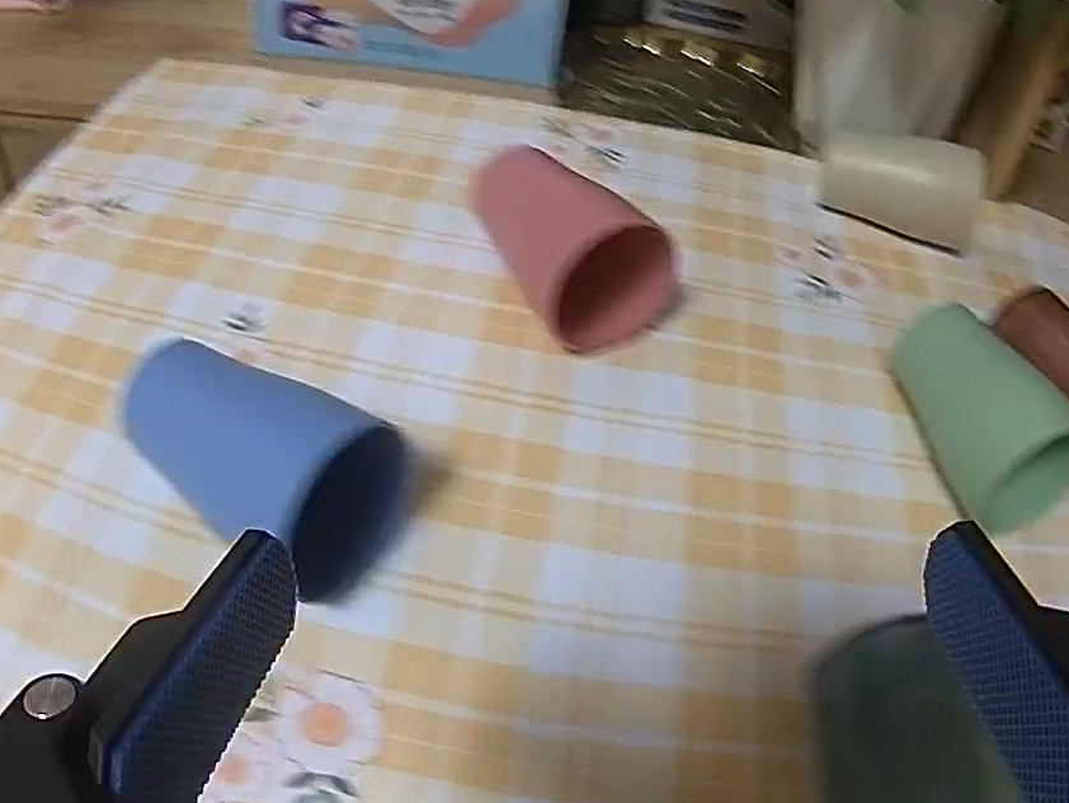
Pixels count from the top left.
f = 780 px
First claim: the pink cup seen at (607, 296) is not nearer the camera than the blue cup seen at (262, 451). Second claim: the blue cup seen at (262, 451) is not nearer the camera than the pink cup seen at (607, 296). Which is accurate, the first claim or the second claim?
the first claim
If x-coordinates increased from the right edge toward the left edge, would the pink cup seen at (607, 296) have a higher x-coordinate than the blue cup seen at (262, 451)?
no
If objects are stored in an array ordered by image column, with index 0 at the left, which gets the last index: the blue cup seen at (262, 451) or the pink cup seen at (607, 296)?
the pink cup
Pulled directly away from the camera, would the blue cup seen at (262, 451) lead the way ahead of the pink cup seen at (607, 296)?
no
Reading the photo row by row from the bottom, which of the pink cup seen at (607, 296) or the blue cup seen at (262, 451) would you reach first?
the blue cup
